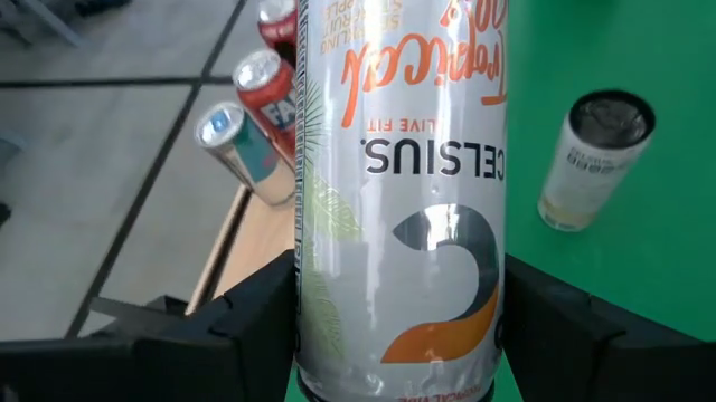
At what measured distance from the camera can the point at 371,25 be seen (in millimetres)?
76

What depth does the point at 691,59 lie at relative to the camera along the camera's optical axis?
0.418m

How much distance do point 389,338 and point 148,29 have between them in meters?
3.289

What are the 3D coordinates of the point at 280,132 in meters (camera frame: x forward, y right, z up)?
(0.411, -0.093, 0.083)

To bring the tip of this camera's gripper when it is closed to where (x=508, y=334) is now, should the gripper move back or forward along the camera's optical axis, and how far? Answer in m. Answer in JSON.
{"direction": "back", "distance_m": 0.019}

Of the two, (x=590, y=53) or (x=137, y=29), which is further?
(x=137, y=29)

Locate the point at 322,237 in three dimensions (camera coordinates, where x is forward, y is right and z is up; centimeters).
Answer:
(8.0, -0.9, -0.7)

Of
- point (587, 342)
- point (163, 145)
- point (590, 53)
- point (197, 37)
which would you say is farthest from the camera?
point (197, 37)

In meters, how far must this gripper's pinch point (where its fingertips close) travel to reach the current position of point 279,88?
0.310

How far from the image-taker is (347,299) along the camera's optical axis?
2.99 inches

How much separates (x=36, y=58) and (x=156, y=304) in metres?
3.421

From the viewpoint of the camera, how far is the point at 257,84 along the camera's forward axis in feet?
1.209

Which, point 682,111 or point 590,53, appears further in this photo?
point 590,53

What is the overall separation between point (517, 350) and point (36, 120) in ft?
11.185

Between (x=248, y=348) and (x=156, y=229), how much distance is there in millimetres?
1876

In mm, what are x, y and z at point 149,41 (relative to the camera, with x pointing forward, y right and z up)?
(2552, -1512, 1164)

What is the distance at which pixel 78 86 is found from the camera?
2566 millimetres

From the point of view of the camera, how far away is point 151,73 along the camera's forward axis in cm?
233.7

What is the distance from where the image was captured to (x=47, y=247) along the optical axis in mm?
1855

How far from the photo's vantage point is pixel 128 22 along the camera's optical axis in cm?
279.2

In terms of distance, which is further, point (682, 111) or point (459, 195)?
point (682, 111)

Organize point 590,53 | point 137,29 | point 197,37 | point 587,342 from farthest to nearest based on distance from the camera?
point 137,29 → point 197,37 → point 590,53 → point 587,342

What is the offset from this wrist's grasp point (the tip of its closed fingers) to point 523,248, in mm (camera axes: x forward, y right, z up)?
(264, 156, -26)

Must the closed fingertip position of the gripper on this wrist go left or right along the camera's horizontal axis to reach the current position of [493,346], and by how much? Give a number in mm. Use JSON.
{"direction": "right", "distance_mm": 20}

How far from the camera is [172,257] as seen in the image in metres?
1.576

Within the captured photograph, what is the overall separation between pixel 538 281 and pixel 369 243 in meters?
0.041

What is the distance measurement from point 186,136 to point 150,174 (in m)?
0.269
